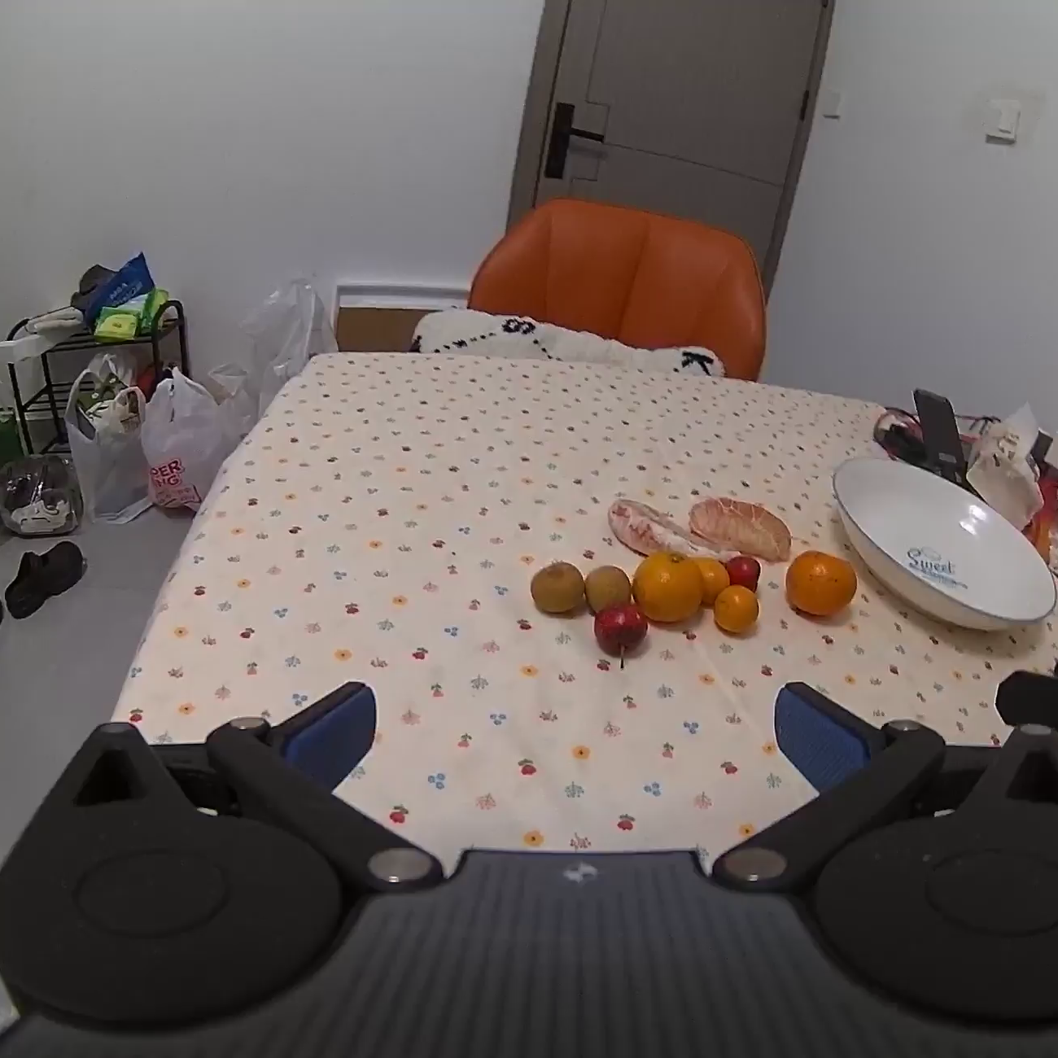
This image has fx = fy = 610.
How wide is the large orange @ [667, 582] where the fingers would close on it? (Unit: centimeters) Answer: 3.6 centimeters
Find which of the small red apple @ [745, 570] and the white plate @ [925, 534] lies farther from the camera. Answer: the white plate
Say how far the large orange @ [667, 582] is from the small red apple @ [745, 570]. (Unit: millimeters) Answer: 60 millimeters
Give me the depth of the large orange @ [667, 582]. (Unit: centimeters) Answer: 30.9 centimeters
